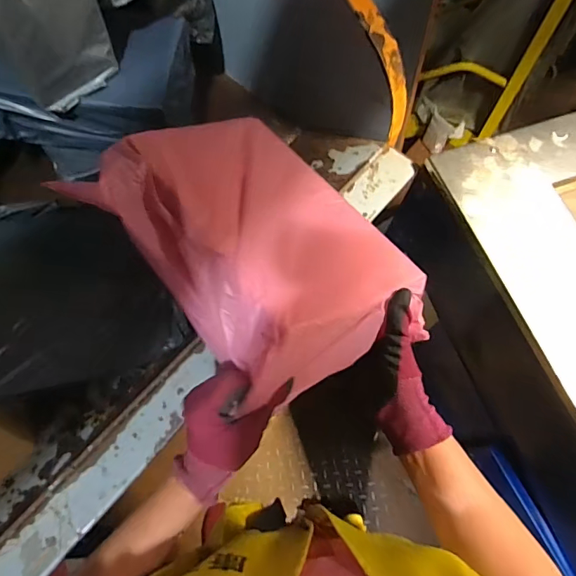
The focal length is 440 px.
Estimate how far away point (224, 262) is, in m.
0.404
